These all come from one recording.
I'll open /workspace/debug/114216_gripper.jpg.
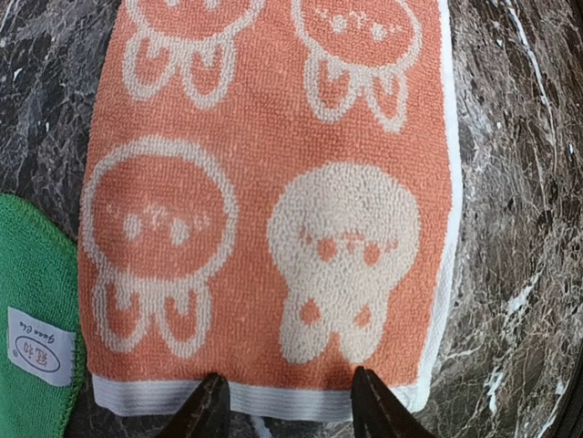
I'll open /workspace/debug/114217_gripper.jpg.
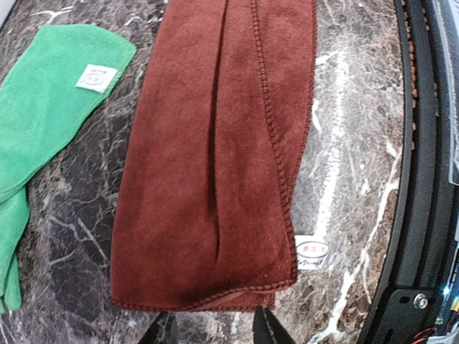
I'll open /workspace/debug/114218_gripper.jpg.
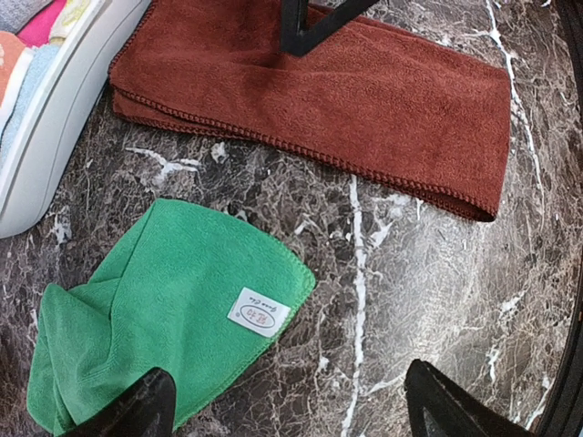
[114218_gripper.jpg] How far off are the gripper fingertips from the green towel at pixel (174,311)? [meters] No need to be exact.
0.13 meters
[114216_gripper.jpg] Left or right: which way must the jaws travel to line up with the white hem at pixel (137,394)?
left
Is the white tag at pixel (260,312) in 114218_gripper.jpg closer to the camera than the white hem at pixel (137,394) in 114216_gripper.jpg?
no
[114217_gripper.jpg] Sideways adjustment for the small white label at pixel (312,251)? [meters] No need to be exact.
right: 0.07 meters
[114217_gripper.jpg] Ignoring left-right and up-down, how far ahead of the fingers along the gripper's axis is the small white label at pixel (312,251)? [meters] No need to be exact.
0.08 meters
